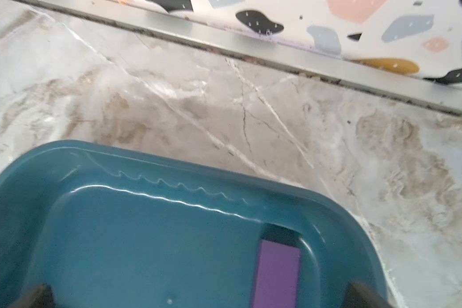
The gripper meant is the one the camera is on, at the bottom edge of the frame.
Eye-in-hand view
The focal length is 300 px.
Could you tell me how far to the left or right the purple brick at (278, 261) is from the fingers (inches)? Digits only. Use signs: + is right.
2.2
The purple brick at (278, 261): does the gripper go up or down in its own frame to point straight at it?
down
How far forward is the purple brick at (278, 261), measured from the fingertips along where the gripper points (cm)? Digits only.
9.1
